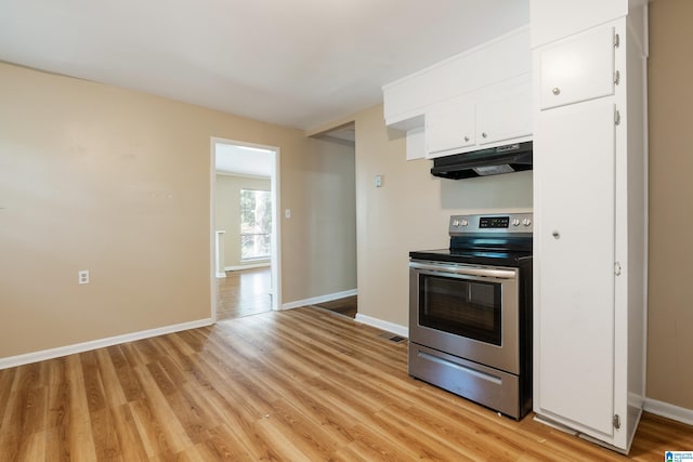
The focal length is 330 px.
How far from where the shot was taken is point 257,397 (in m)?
2.16

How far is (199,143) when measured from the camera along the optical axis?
148 inches

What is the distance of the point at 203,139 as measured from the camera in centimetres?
378

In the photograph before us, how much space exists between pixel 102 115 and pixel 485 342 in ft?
12.6

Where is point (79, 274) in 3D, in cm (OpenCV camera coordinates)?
(-247, 40, 303)

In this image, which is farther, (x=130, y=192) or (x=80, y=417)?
(x=130, y=192)

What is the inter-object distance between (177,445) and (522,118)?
2798 mm

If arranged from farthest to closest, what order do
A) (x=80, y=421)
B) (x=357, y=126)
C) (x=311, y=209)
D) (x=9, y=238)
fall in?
(x=311, y=209) → (x=357, y=126) → (x=9, y=238) → (x=80, y=421)

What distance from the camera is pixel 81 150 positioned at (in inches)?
120

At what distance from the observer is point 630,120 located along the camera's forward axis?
1617 millimetres

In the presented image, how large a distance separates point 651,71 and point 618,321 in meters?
1.47

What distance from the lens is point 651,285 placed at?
1.91 m

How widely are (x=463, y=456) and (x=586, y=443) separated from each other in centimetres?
66

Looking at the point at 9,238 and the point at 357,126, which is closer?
the point at 9,238

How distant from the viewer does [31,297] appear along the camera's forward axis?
281cm

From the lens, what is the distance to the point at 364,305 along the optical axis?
12.6ft

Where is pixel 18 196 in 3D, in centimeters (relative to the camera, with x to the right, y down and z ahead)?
(-276, -29, 275)

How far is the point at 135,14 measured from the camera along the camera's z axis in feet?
6.87

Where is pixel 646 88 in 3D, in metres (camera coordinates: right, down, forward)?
(1.74, -0.83, 1.90)

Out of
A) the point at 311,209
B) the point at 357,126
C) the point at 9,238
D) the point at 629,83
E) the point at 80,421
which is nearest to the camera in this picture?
the point at 629,83

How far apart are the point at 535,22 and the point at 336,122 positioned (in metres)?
2.66

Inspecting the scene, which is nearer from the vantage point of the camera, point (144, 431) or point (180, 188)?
point (144, 431)

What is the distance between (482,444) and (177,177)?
3.61 m
